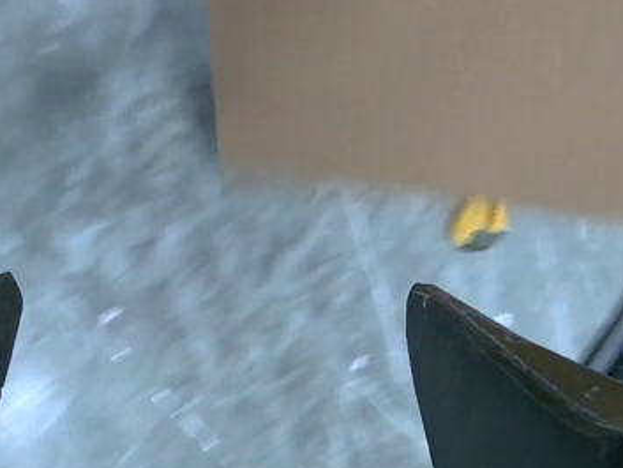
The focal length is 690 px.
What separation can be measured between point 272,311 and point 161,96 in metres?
0.121

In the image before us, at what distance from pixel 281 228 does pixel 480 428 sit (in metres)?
0.251

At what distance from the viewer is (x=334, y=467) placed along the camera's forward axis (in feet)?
1.257

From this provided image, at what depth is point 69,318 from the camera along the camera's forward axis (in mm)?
299

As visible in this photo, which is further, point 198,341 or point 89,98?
point 198,341

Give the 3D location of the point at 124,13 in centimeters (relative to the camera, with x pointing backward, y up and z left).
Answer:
(-30.0, 9.9, 8.4)

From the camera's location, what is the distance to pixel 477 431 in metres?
0.108

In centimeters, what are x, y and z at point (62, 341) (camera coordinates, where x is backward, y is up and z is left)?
(-29.9, -4.8, 11.1)

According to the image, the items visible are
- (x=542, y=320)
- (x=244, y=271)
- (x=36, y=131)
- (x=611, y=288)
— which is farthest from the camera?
(x=611, y=288)

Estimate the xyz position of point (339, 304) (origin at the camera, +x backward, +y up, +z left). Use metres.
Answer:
(-0.375, -0.038, -0.014)

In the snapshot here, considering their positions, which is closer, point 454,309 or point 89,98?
point 454,309

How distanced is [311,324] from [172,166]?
0.112 meters

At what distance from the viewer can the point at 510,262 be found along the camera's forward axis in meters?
0.438

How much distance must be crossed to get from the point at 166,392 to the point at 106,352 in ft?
0.122

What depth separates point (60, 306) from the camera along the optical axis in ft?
0.974

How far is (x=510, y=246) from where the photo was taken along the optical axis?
43.7 centimetres

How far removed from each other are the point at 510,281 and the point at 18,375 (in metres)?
0.292

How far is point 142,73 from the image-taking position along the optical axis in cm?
30.6

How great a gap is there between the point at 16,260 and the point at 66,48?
94mm

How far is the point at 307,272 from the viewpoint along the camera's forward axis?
0.363 metres

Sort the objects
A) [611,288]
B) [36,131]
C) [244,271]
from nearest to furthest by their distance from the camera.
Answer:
[36,131], [244,271], [611,288]

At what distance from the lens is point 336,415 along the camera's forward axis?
1.249ft

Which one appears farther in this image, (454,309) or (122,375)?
(122,375)
